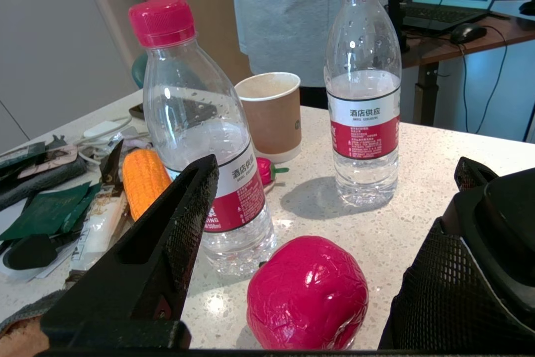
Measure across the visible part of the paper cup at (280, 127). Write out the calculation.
Physical size ≈ 11.4 cm
Endpoints: (264, 73), (291, 159)
Size in the image = √((291 - 264)² + (159 - 73)²) = 90 px
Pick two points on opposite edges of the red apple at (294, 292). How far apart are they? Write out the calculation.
Physical size ≈ 7.6 cm
Endpoints: (247, 292), (368, 292)
Size in the image = 368 - 247 = 121 px
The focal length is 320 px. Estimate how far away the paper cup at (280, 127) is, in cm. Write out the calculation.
Depth = focal length × physical size / size in the image = 320 × 11.4 / 90 = 40.5 cm
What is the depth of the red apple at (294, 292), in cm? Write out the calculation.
Depth = focal length × physical size / size in the image = 320 × 7.6 / 121 = 20.1 cm
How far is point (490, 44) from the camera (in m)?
0.86
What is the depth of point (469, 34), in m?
0.87
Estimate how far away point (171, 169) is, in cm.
21.0
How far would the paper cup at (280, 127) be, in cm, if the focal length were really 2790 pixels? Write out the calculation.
Depth = focal length × physical size / size in the image = 2790 × 11.4 / 90 = 353.4 cm
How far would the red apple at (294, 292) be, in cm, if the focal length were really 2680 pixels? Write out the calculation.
Depth = focal length × physical size / size in the image = 2680 × 7.6 / 121 = 168.3 cm
